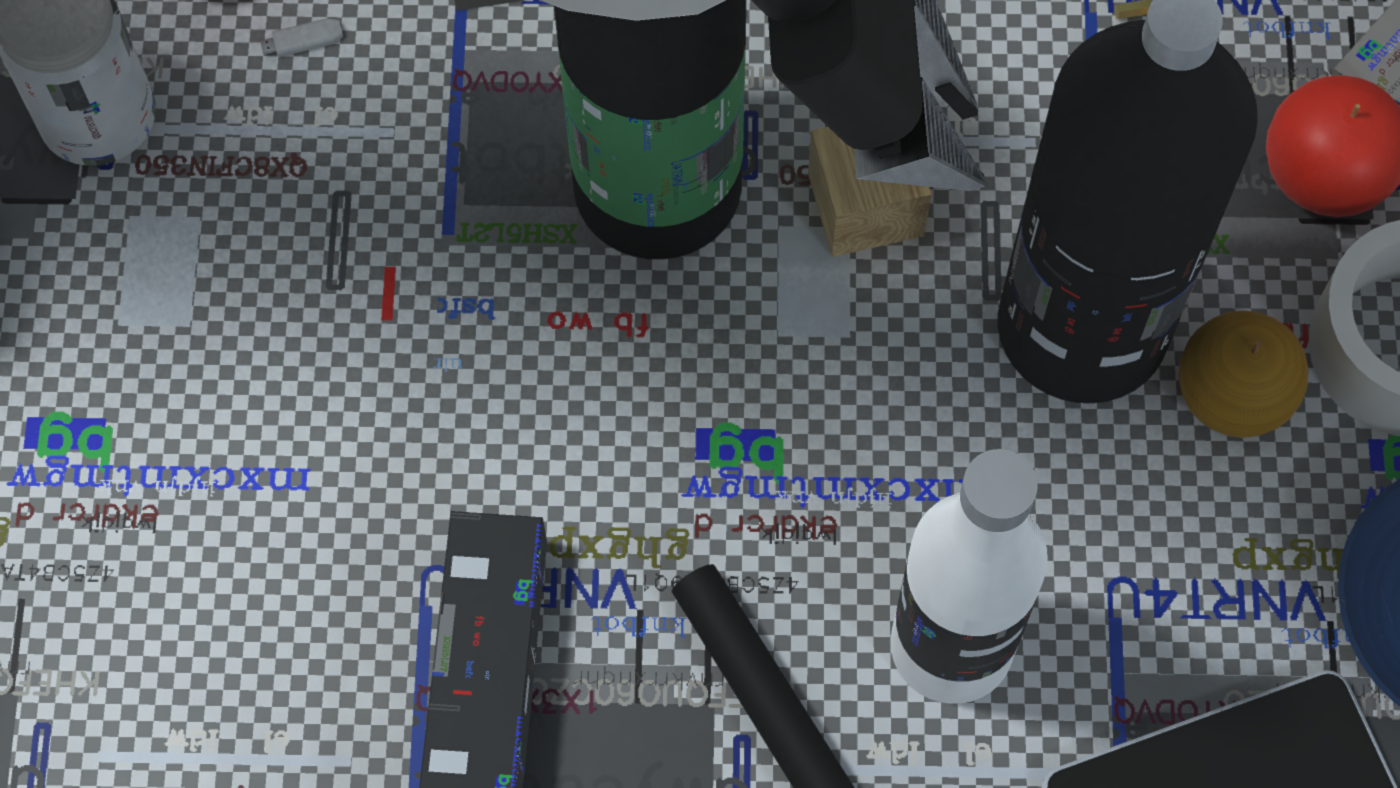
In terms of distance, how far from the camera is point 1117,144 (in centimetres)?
111.5

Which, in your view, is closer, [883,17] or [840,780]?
[883,17]

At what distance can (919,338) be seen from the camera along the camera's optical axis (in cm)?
135.6

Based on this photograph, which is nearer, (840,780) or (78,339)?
(840,780)

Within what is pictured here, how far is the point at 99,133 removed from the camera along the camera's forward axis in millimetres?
1358

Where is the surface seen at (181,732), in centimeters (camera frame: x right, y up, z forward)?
(-24.9, -16.3, 128.2)

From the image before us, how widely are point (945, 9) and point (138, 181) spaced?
17.15 inches

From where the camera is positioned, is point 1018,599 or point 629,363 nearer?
point 1018,599

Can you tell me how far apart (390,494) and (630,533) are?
12.1 cm

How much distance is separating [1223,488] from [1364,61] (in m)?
0.241

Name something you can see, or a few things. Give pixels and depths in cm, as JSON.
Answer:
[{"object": "bottle", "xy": [970, 582], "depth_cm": 113.9}, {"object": "plug", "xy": [303, 37], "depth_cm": 141.4}]

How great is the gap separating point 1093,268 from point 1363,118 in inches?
8.48

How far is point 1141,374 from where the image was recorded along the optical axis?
52.18 inches

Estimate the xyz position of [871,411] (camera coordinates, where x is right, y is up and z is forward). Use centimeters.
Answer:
(8.6, -0.9, 134.2)

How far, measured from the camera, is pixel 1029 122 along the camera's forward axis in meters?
1.401

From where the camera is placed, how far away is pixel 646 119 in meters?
1.229

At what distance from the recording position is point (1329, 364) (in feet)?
4.350

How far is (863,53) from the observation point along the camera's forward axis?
3.051ft
